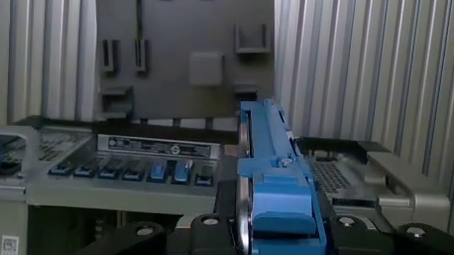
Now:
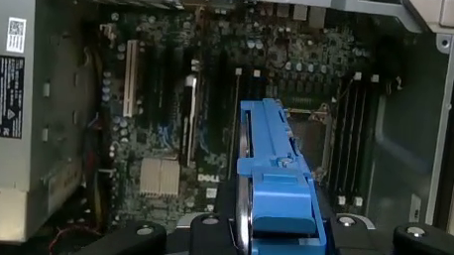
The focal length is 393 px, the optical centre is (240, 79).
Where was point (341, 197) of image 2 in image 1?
out of view
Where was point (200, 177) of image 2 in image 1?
out of view
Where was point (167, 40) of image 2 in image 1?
hidden
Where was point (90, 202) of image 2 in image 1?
out of view
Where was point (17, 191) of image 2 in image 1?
out of view
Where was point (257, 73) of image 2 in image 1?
hidden
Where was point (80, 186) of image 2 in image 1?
out of view
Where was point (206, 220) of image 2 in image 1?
on the gripper
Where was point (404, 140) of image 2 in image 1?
out of view
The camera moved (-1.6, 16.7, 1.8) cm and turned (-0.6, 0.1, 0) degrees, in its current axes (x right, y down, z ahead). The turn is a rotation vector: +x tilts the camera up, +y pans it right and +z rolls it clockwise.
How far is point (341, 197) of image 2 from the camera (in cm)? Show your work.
In image 1: out of view, so can't triangulate
Estimated depth ≈ 45.3 cm
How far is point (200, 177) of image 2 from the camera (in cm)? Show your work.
In image 1: out of view, so can't triangulate
Estimated depth ≈ 45.7 cm
